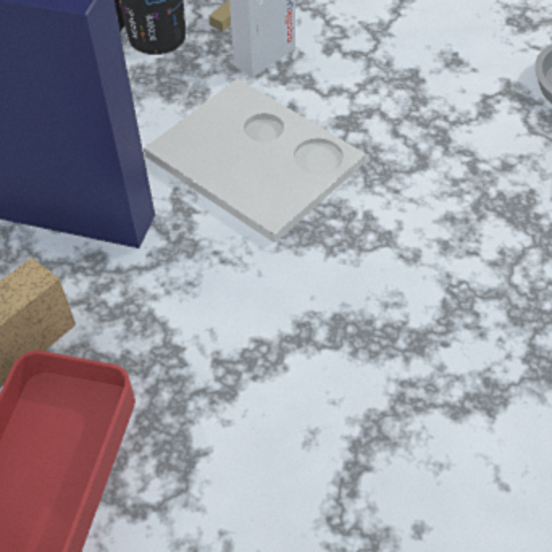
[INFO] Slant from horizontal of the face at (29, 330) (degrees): 90°
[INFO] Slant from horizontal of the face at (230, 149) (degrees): 0°
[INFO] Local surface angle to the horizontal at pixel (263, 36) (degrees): 90°
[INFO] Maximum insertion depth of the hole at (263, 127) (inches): 0.2 in
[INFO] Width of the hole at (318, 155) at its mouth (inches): 1.3 in
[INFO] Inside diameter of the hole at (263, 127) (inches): 1.1 in
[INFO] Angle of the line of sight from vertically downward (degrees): 37°
